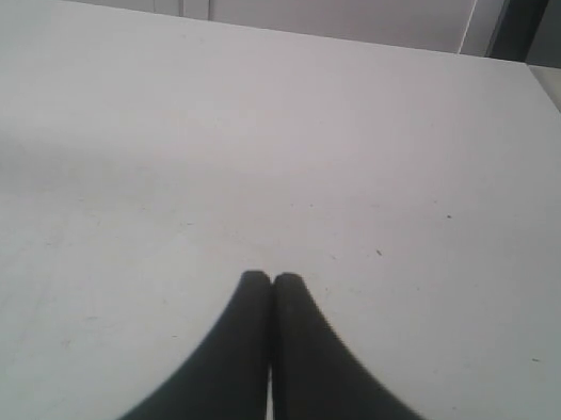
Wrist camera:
the point at column 244, row 37 depth estimate	660mm
Euclidean the point at column 431, row 21–the point at column 438, row 320	599mm
range to the point at column 250, row 240	373mm
viewer distance to the point at column 474, row 391	297mm
